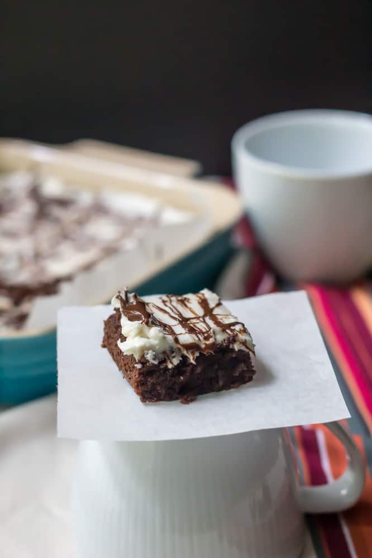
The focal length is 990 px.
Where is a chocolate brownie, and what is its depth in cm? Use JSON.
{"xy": [178, 346], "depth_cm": 36.0}
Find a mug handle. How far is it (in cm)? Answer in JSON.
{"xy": [338, 486], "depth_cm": 41.0}
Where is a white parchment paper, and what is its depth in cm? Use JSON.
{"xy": [211, 414], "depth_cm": 35.0}
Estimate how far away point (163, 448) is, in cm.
35.6
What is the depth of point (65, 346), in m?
0.38
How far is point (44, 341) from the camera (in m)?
0.48
